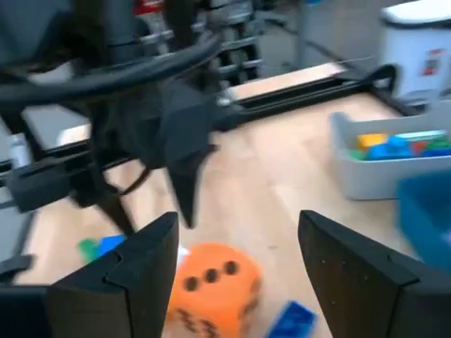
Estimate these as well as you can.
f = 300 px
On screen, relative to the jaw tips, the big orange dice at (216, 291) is lower.
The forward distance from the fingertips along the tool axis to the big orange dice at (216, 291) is 14.0 cm.
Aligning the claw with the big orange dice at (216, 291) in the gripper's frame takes 0.3 cm to the left and 16.0 cm down.
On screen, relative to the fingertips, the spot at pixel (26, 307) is lower.
